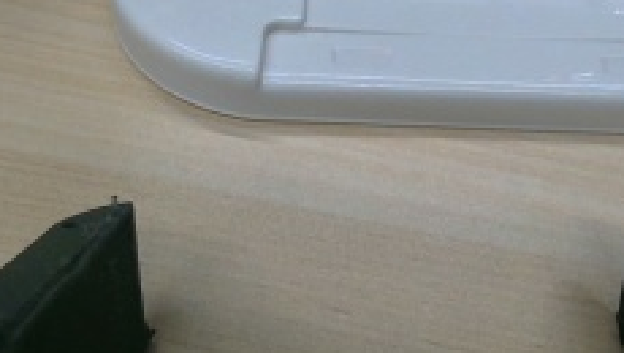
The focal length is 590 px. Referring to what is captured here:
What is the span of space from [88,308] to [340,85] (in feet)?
0.21

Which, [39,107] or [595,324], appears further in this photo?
[39,107]

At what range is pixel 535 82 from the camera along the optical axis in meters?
0.11

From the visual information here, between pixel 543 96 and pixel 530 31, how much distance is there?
0.02 meters

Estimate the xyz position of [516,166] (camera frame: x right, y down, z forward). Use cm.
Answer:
(4.0, -0.2, 11.5)

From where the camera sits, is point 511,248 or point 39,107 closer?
point 511,248

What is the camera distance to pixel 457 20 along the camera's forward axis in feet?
0.41

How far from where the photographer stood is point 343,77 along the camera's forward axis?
114 millimetres

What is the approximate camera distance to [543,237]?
10.7 cm

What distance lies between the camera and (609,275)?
0.10m

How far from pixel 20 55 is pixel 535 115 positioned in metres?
0.11

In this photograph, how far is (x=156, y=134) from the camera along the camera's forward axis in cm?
12.2

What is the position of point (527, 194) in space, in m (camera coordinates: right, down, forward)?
(0.042, 0.003, 0.112)

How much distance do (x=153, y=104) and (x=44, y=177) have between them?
26 millimetres

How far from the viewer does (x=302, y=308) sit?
0.335ft

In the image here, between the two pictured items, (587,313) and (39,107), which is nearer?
(587,313)

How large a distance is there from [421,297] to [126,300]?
50 millimetres

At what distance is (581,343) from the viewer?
9.7 cm

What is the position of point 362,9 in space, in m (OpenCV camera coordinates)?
(0.011, -0.035, 0.124)

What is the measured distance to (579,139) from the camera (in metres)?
0.12
